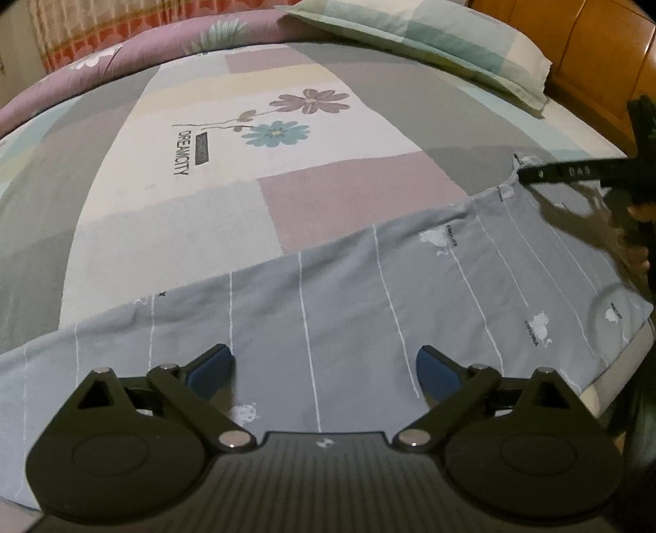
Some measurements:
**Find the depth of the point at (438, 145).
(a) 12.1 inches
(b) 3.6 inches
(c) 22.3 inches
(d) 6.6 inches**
(a)

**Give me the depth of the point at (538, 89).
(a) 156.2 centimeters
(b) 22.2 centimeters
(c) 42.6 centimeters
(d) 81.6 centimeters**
(c)

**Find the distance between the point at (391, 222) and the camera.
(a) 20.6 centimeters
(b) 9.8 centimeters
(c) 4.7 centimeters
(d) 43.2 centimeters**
(a)

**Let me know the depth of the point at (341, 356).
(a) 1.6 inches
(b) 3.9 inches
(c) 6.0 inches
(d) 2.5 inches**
(c)

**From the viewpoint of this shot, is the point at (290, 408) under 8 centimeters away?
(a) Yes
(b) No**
(b)

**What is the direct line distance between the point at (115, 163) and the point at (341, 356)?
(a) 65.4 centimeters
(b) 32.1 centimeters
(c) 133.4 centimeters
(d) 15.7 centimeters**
(b)

